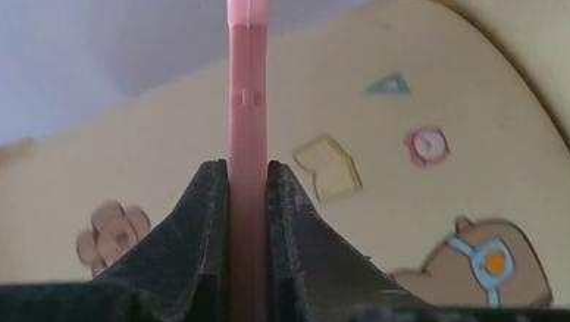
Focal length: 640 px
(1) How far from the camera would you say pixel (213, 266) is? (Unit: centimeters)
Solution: 8.9 centimeters.
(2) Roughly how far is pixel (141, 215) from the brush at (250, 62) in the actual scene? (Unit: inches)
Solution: 4.9 inches.
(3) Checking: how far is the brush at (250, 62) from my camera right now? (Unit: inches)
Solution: 5.4 inches.
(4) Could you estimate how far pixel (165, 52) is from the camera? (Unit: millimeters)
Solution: 402 millimeters.
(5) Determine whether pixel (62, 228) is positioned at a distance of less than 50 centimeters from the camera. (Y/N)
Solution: Y.
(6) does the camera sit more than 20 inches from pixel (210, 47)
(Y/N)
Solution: N.
